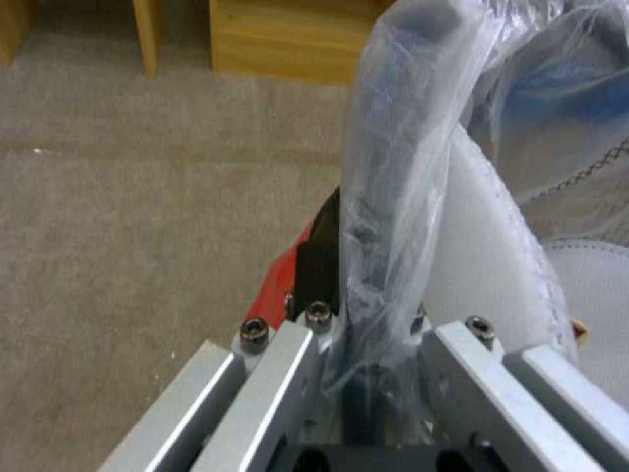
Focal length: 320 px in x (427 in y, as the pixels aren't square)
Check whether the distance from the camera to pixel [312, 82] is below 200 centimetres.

yes

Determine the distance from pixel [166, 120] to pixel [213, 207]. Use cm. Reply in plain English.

24.2 centimetres or so.

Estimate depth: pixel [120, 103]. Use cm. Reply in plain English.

The camera is 77.2 centimetres from pixel [120, 103].

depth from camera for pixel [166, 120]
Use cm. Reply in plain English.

About 77.5 centimetres from the camera.

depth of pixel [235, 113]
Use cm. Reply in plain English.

83.5 centimetres from the camera.

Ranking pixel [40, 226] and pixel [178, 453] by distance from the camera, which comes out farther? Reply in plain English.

Looks like pixel [40, 226].

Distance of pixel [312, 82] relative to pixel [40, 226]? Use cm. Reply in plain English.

Roughly 71.7 centimetres.

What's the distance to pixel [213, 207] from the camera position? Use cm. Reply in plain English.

The camera is 67.7 centimetres from pixel [213, 207].

